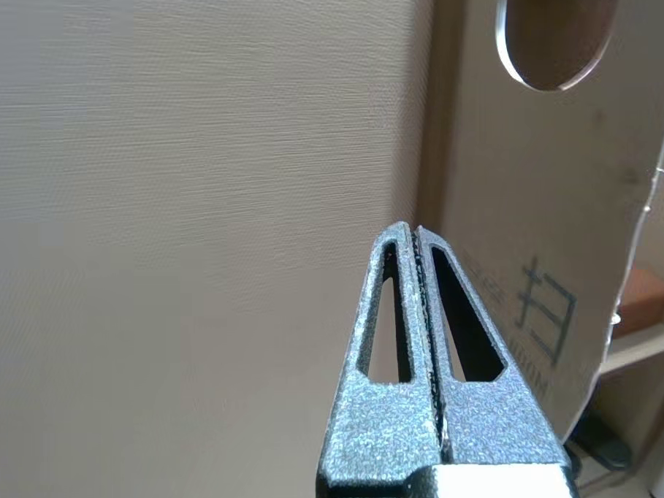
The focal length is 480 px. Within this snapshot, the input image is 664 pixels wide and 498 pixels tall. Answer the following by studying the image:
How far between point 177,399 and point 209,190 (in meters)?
0.096

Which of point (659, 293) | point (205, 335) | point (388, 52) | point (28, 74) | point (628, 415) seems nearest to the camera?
point (28, 74)

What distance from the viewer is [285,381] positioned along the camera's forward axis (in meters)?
0.227

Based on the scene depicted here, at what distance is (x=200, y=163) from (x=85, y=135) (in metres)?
0.036

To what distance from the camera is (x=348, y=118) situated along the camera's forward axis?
0.180 meters

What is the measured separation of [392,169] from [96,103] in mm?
108

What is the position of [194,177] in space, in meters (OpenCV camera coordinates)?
(-0.048, -0.025, 0.173)

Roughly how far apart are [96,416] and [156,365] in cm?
3.2

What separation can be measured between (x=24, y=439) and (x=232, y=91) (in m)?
0.159

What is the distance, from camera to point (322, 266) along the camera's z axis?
206 millimetres

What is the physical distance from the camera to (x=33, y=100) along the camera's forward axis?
14.9cm

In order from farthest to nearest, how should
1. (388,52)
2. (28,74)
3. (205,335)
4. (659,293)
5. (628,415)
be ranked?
1. (628,415)
2. (659,293)
3. (205,335)
4. (388,52)
5. (28,74)

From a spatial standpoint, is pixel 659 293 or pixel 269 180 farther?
pixel 659 293

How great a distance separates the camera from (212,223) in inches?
7.18

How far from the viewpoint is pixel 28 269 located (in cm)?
16.9

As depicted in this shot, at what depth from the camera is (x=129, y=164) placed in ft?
0.540

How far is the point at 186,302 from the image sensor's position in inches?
7.62

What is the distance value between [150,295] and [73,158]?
0.186 ft

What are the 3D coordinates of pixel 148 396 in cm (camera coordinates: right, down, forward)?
(-7.7, 6.3, 20.4)

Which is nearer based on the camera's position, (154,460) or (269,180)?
(269,180)

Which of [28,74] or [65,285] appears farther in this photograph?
[65,285]

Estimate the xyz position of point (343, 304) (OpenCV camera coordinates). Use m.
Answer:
(0.006, 0.026, 0.218)

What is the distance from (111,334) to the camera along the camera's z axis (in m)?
0.189
